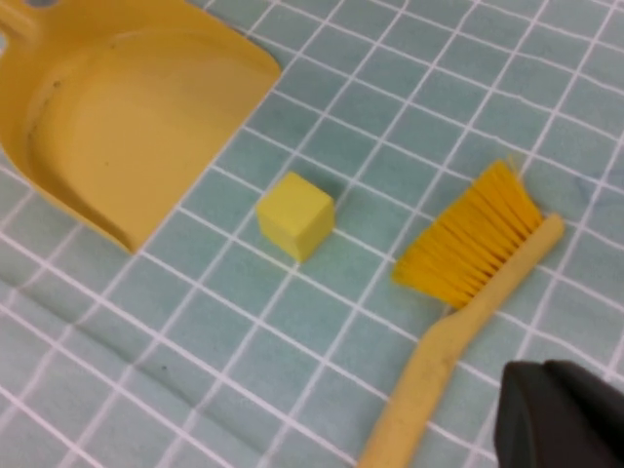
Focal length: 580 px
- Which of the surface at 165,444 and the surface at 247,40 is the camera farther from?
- The surface at 247,40
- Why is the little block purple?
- It's actually yellow, not purple.
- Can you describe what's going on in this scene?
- A yellow-orange dustpan, a small yellow block and a hand brush with orange bristles rest on a grayish-green surface with a pale grid pattern. The block sits between the dustpan and the brush. Part of a dark object shows at the lower right edge.
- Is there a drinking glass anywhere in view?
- No, there isn't one.
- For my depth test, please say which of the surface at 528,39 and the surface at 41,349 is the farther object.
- The surface at 528,39
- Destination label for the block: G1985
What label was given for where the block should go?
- G1985
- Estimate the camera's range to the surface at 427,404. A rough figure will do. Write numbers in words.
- Thirty-one centimetres
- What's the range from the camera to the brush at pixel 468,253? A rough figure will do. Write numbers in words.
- Thirty-six centimetres
